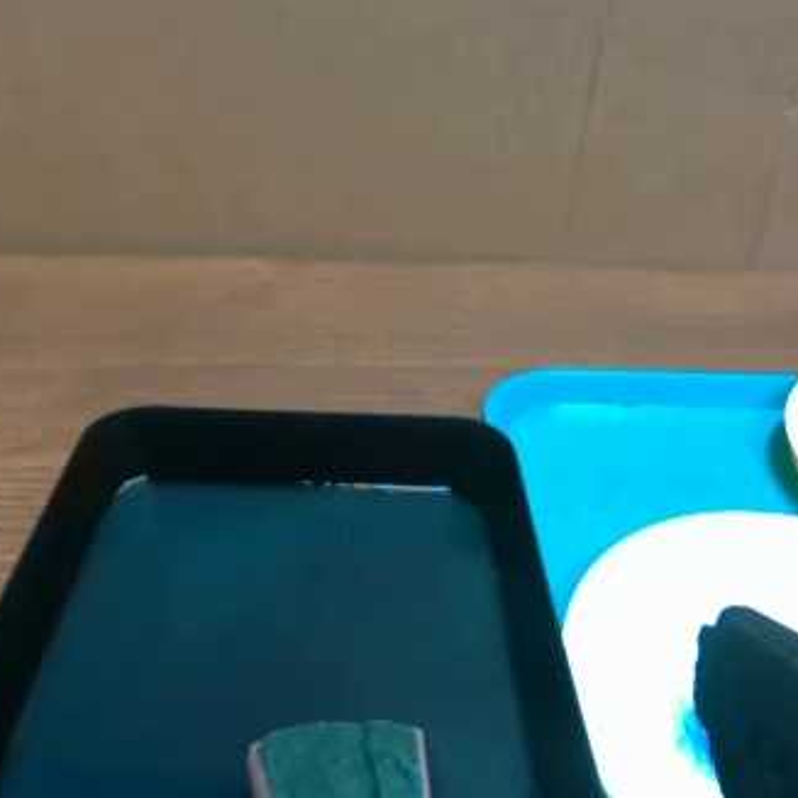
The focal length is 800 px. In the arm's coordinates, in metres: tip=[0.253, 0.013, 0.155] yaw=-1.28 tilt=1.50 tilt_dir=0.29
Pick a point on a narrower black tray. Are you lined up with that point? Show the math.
Narrower black tray: at (279, 574)
Where the gripper would land if lowered vertically: below the picture
Gap right in the picture ≈ -0.013 m
Gap up in the picture ≈ 0.172 m
Picture right, in the arm's axes = (cos(yaw), sin(yaw)) = (cos(-1.28), sin(-1.28)) = (0.287, -0.958)
Picture up, in the arm's axes = (-sin(yaw), cos(yaw)) = (0.958, 0.287)
Move = gap right × picture right + gap up × picture up = -0.013 × (0.287, -0.958) + 0.172 × (0.958, 0.287) = (0.161, 0.062) m
New position = tip + move = (0.253, 0.013) + (0.161, 0.062) = (0.414, 0.075) m
Distance to move = √(0.161² + 0.062²) = 0.173 m
Lined up (within 0.02 m)? 0.173 ≥ 0.02, so no
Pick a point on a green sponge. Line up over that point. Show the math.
Green sponge: at (328, 760)
Where the gripper would land if lowered vertically: below the picture
Gap right in the picture ≈ 0.005 m
Gap up in the picture ≈ 0.074 m
Picture right, in the arm's axes = (cos(yaw), sin(yaw)) = (cos(-1.28), sin(-1.28)) = (0.287, -0.958)
Picture up, in the arm's axes = (-sin(yaw), cos(yaw)) = (0.958, 0.287)
Move = gap right × picture right + gap up × picture up = 0.005 × (0.287, -0.958) + 0.074 × (0.958, 0.287) = (0.072, 0.016) m
New position = tip + move = (0.253, 0.013) + (0.072, 0.016) = (0.325, 0.029) m
Distance to move = √(0.072² + 0.016²) = 0.074 m
Lined up before moving (within 0.02 m)? 0.074 ≥ 0.02, so no
